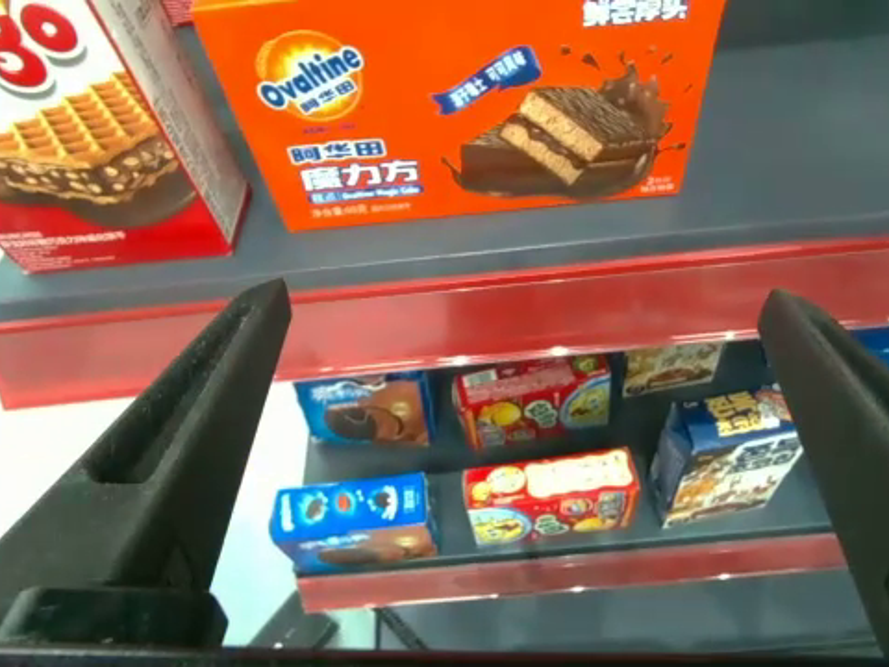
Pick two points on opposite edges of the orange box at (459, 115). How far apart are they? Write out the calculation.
Real size ≈ 17.3 cm
Edges: (236, 115), (697, 115)
Apparent size = 697 - 236 = 461 px
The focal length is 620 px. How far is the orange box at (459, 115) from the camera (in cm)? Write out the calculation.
Distance = focal length * real size / apparent size = 620 * 17.3 / 461 = 23.3 cm
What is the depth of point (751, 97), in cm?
32.1
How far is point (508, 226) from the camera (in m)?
0.262
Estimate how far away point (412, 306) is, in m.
0.255
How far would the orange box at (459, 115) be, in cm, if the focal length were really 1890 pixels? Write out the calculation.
Distance = focal length * real size / apparent size = 1890 * 17.3 / 461 = 70.9 cm
